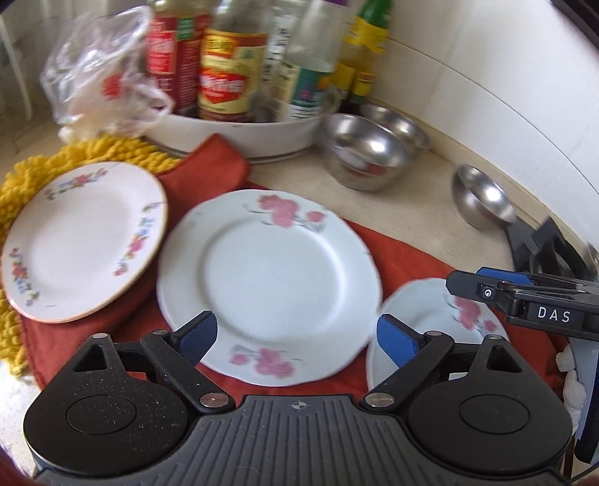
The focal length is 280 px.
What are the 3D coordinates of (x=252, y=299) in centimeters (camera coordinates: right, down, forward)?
(-3.5, 3.6, 21.3)

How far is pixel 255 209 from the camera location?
259mm

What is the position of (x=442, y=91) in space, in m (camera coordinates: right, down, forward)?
(0.260, -0.290, 0.402)

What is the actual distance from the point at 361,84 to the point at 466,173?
214mm

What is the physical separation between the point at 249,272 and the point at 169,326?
0.077 m

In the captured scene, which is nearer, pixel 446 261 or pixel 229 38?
pixel 229 38

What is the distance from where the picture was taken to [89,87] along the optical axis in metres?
0.160

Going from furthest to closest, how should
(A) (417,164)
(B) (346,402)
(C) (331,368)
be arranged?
(A) (417,164) > (C) (331,368) > (B) (346,402)

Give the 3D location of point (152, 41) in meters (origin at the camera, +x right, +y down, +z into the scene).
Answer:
(-0.143, -0.206, 0.191)

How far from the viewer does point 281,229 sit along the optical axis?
0.259 m

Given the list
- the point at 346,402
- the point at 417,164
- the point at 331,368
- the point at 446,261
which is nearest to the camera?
the point at 346,402

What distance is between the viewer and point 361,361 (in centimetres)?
20.4

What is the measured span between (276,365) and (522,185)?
604 millimetres

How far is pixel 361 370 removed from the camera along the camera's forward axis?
0.200 meters

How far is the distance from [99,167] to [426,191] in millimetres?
427

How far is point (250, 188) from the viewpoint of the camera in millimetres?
289

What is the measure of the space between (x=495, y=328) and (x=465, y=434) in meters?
0.267

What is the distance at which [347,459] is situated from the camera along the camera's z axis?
0.042 meters

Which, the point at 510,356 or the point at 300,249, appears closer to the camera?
the point at 510,356

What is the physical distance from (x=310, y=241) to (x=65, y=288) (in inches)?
8.57

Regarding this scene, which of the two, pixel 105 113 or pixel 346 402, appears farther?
pixel 105 113

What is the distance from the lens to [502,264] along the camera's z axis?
33.7cm

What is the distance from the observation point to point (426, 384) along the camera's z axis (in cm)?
6.7
